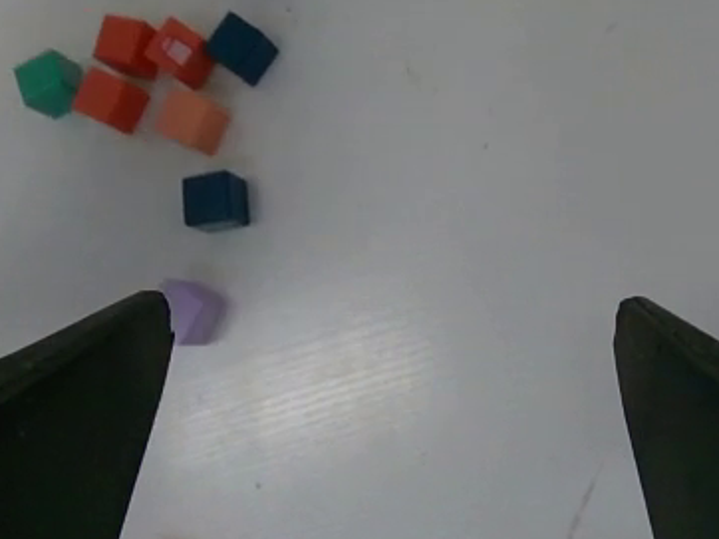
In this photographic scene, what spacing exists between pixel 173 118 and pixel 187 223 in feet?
0.216

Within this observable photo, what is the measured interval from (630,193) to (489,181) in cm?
8.1

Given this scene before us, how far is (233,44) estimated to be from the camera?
471mm

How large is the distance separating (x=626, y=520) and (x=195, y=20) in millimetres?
401

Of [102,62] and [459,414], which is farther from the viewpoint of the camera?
[102,62]

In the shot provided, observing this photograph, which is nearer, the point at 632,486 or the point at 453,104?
the point at 632,486

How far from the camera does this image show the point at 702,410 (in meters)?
0.101

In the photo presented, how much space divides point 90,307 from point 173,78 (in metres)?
0.156

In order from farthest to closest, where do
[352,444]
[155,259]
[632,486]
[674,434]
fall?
[155,259]
[352,444]
[632,486]
[674,434]

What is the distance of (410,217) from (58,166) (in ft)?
0.790

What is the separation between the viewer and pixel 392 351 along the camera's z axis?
1.499ft

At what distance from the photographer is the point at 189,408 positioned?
19.10 inches

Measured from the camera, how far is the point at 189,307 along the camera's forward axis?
460mm

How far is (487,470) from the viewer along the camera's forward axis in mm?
436

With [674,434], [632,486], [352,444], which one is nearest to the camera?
[674,434]

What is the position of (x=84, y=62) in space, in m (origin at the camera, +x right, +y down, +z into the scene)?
(-0.185, -0.140, 0.531)

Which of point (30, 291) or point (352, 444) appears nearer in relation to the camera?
point (352, 444)

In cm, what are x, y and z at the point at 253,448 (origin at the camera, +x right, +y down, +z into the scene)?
(-6.2, 10.4, 47.2)

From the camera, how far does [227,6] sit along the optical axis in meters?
0.508

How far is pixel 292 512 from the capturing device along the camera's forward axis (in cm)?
46.2

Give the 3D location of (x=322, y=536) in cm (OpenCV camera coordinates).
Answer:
(-2.0, 15.0, 45.6)

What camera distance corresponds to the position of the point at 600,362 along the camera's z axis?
1.396 ft

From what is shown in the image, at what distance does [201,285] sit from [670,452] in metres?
0.402
